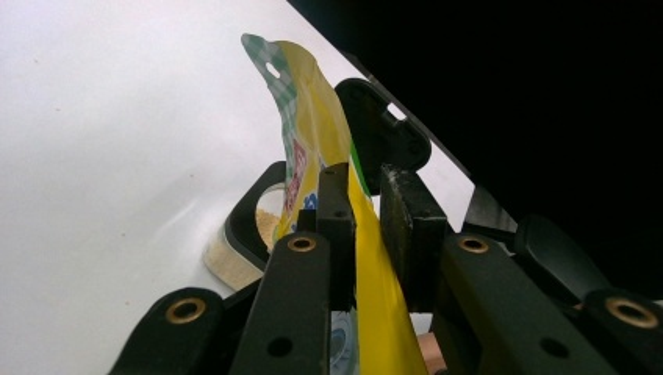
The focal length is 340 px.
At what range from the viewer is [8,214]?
21.5 cm

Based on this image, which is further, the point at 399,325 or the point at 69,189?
the point at 69,189

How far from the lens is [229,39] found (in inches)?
14.67

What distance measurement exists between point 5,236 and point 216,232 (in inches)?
5.05

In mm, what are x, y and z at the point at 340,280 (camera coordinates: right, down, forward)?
(2, 23, 84)

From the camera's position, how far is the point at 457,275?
6.8 centimetres

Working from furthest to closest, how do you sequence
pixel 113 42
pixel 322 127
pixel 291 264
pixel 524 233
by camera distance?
1. pixel 524 233
2. pixel 113 42
3. pixel 322 127
4. pixel 291 264

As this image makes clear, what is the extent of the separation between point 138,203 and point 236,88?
15.6 centimetres

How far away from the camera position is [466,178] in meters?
0.491

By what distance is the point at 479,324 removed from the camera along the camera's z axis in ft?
0.192

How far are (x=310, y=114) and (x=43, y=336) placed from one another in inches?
8.13

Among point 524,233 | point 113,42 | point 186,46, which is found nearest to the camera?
point 113,42

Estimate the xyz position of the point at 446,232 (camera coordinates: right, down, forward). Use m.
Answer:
(0.027, 0.010, 0.079)

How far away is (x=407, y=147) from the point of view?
20.8 centimetres

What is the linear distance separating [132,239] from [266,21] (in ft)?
1.001

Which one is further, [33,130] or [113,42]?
[113,42]

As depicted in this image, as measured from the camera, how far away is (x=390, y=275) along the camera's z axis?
8.4cm

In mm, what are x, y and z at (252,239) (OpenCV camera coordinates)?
(-48, 32, 205)

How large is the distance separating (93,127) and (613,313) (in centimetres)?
31.9

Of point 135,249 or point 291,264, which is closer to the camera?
point 291,264

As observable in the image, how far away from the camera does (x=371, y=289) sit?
0.258 ft

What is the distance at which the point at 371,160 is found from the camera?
0.741 feet

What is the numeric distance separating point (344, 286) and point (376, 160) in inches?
5.83
